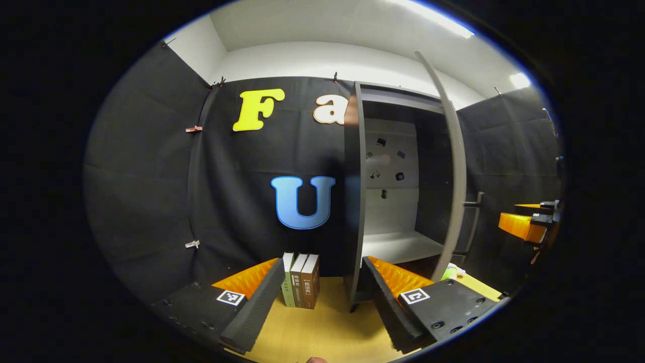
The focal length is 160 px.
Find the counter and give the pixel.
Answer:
(322, 327)

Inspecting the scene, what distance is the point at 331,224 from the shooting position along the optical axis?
0.838m

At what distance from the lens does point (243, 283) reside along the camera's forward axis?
8.9 centimetres

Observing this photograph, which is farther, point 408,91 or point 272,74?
point 272,74

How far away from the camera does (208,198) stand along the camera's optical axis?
69.2 cm

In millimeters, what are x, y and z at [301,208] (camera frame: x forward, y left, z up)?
(813, 103, -143)

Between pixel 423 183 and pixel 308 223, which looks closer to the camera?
pixel 423 183

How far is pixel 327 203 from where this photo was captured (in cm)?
83.8

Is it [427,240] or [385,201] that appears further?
[385,201]

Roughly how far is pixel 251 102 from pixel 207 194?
633 millimetres

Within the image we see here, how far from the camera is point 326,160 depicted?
83.9 cm

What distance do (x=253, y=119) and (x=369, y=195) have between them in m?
0.756

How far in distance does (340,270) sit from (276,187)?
66.0 centimetres

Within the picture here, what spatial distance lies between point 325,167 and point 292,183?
0.635ft

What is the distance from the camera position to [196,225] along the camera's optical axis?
2.113 feet

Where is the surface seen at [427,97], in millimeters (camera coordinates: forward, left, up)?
(440, -413, 382)

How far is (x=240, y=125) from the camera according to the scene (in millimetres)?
749

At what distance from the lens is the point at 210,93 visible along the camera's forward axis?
67.7 centimetres

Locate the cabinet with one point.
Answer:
[398,176]
